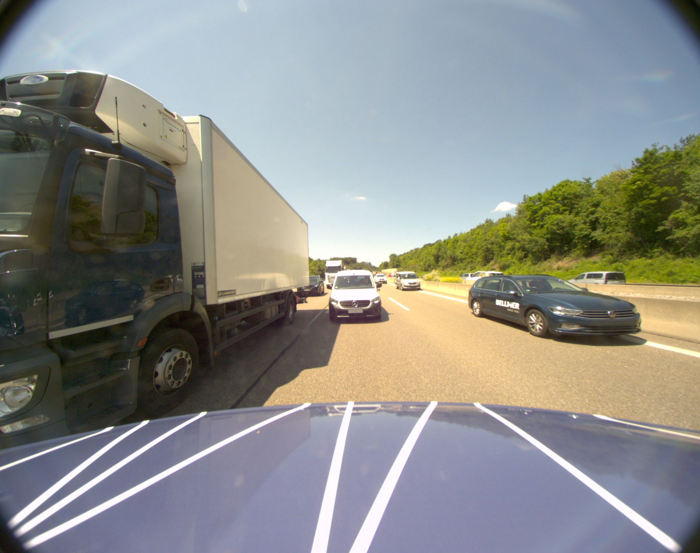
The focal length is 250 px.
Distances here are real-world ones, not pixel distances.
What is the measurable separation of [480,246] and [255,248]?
77.4m

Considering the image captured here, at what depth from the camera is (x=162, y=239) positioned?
9.66 feet

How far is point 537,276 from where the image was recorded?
41937 mm

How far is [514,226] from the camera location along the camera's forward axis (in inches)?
2134

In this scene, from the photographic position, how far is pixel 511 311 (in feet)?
21.6

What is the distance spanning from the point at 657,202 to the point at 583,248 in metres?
12.4

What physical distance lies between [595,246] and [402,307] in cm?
4733

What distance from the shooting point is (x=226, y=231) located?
412 cm

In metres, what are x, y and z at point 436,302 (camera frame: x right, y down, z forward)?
(4.78, 1.33, 13.86)

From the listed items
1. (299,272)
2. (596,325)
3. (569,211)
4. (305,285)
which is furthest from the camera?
(569,211)

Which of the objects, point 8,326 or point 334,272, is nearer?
point 8,326

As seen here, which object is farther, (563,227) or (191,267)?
(563,227)

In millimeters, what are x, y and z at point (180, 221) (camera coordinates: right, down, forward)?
(-2462, -832, 3547)

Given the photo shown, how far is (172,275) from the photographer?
3.04 m

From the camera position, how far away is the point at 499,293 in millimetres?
7935

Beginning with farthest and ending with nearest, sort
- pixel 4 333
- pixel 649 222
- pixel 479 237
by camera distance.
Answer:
pixel 479 237, pixel 649 222, pixel 4 333

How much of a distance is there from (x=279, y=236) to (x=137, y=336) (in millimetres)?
4797

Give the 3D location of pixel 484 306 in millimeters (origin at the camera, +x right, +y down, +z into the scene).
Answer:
(4169, 845, 7728)

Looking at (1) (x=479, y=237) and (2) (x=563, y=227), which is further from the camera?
(1) (x=479, y=237)

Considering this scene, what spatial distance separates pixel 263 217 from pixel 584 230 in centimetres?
5034

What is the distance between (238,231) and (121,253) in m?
2.61

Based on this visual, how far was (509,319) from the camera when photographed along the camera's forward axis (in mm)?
6601

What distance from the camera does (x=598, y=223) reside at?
37239 mm
